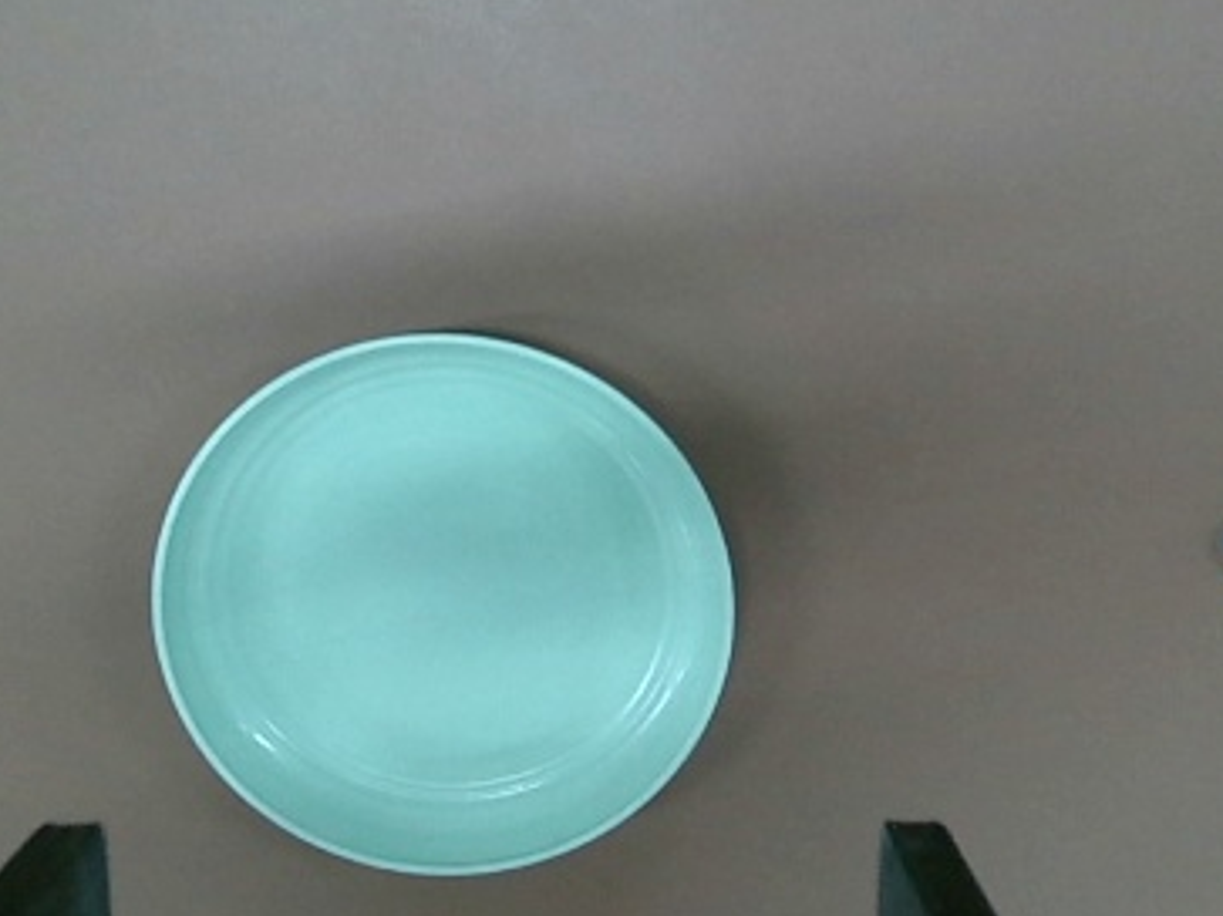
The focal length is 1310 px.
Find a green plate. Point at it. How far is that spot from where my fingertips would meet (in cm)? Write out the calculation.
Where the fingertips would meet: pixel (497, 851), depth ≈ 16.4 cm
Green plate: pixel (446, 580), depth ≈ 46.8 cm
Ahead = object depth - fingertip depth = 46.8 - 16.4 = 30.4 cm
Right of the fingertips ≈ -3.7 cm
Down from the fingertips ≈ 1.8 cm
Distance = sqrt(ahead^2 + right^2 + down^2) = sqrt(30.4^2 + (-3.7)^2 + 1.8^2) = 30.7 cm
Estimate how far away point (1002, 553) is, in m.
0.472
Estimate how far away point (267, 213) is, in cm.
44.4
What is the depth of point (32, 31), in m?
0.430
